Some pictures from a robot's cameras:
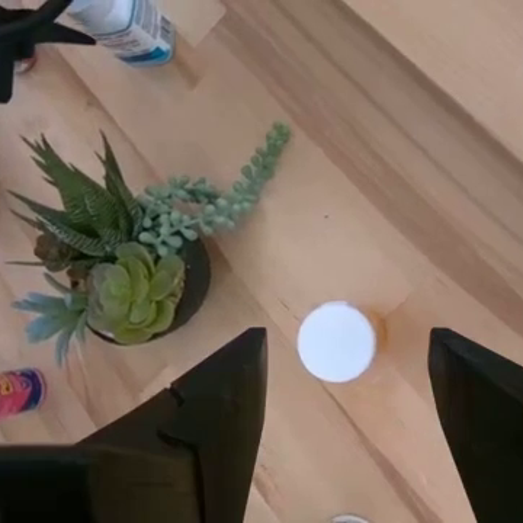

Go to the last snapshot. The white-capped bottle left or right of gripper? left
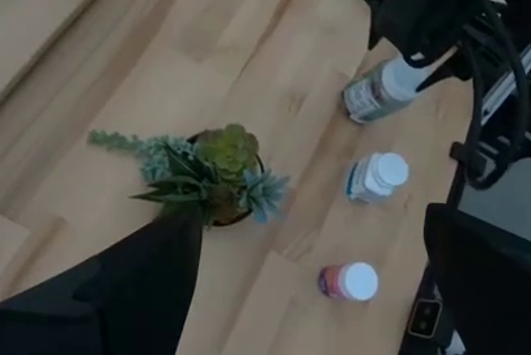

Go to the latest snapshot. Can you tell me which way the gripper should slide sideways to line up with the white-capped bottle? right
